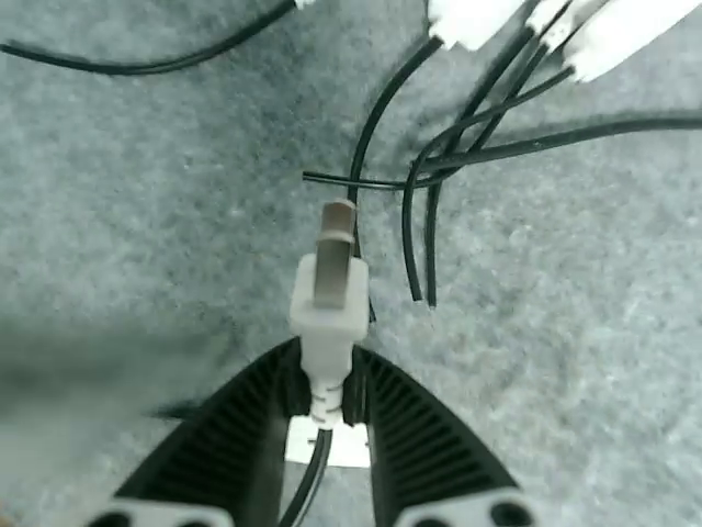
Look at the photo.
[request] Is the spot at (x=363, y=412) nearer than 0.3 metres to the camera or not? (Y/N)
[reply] Y.
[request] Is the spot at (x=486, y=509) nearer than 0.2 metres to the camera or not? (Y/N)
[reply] Y.
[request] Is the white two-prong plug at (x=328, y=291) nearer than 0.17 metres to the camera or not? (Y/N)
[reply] Y.
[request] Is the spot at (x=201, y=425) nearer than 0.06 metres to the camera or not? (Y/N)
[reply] N.
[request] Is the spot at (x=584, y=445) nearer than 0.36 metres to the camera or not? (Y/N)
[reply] Y.
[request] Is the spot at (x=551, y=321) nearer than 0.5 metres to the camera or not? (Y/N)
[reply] Y.
